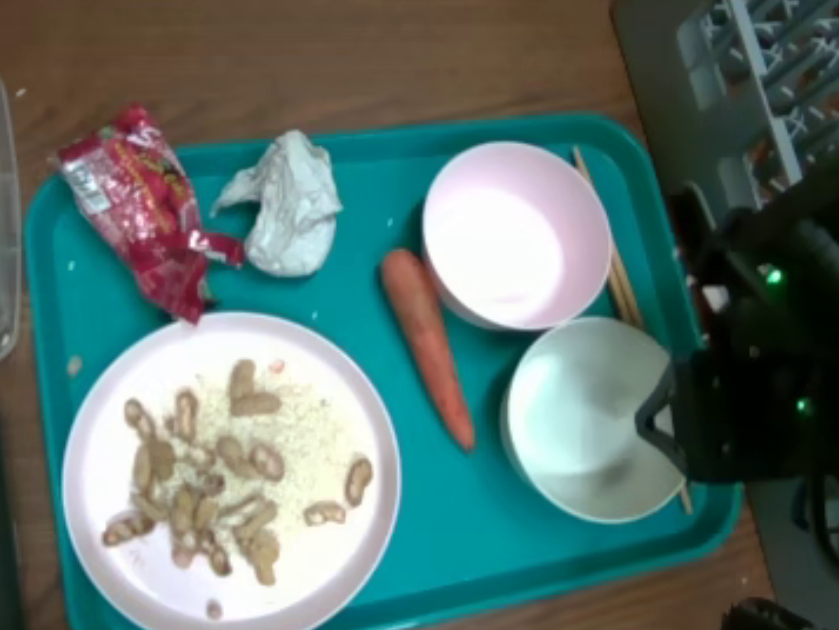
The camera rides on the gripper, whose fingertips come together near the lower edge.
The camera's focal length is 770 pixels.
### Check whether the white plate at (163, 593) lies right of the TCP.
no

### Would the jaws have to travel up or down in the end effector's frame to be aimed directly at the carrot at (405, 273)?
down

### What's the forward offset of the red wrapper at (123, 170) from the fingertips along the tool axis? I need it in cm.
37.1 cm

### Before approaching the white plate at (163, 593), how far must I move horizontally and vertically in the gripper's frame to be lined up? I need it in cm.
left 10.8 cm; down 23.0 cm

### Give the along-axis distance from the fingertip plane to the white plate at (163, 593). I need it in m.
0.249 m

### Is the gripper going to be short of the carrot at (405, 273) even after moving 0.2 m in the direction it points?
yes

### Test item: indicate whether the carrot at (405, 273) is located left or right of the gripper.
right

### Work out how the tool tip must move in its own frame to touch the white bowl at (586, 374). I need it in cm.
right 13.7 cm; down 14.0 cm; forward 33.9 cm

